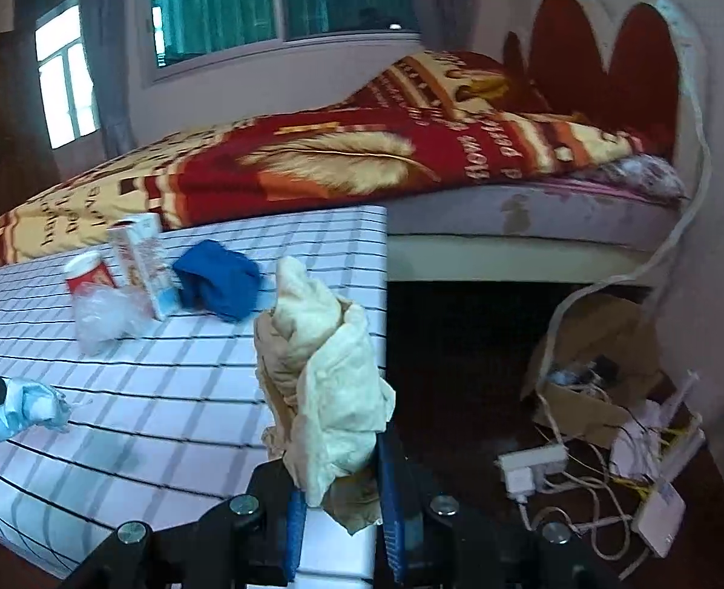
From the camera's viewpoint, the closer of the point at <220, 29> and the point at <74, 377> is the point at <74, 377>.
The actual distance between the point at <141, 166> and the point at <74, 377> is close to 606 millimeters.
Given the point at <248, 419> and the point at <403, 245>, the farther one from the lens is the point at <403, 245>.
